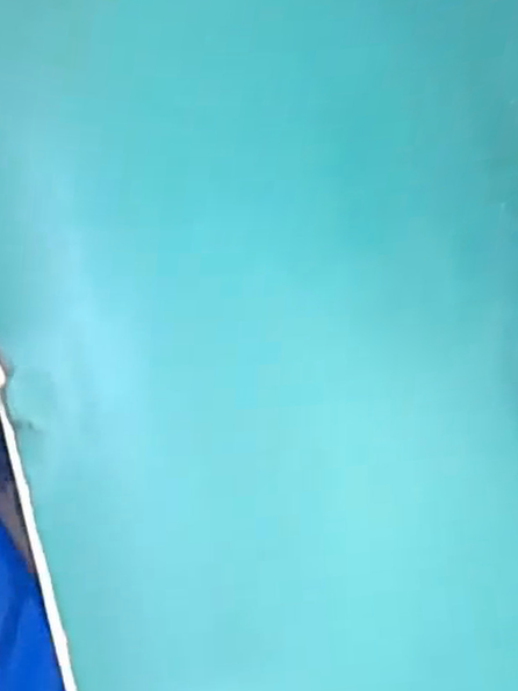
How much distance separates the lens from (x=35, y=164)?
0.596 metres

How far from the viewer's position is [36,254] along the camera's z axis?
0.643 meters

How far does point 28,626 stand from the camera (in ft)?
1.273

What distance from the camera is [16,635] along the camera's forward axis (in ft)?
1.270

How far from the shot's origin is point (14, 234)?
63.4 centimetres
